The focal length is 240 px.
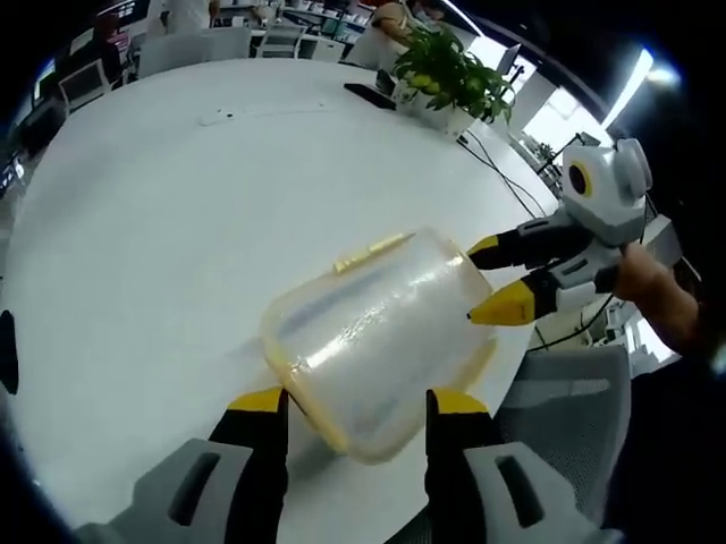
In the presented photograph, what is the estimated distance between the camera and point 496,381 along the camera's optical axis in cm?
24.0

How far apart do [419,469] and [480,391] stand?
11.4cm

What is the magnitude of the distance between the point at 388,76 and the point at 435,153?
411mm

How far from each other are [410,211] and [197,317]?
0.943ft

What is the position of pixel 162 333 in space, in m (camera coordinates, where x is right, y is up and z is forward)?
(-0.155, -0.042, 0.138)

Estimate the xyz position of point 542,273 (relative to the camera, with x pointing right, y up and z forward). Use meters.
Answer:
(0.125, 0.004, 0.129)

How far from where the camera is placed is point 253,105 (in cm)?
33.3

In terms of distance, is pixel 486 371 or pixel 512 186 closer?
pixel 486 371

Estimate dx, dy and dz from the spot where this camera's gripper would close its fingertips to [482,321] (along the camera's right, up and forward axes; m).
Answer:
(0.086, 0.022, 0.022)

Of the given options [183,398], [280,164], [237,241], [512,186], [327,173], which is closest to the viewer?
[183,398]

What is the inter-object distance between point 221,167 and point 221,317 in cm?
19.3

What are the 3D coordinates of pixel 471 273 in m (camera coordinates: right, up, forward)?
(0.096, 0.005, 0.191)

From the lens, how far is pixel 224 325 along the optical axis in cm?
16.4

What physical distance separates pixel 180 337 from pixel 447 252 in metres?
0.228

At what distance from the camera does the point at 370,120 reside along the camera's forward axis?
0.452 meters

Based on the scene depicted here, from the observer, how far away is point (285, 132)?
1.036ft

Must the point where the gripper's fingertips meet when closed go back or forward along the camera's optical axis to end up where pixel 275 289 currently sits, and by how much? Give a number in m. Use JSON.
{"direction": "forward", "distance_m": 0.071}

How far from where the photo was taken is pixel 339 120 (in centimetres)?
39.8

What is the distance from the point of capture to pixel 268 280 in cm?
19.7

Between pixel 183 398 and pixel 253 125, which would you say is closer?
pixel 183 398

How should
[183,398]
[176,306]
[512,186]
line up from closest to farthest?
[183,398] < [176,306] < [512,186]

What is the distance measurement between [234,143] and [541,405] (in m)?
0.549

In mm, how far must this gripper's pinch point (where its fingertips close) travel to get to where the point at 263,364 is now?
81

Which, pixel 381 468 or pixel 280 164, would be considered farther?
pixel 280 164

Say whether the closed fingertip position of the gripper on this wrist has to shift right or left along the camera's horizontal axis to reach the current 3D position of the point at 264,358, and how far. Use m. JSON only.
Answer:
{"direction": "left", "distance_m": 0.069}

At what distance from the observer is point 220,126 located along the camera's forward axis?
274mm

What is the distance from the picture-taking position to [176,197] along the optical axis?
194 mm
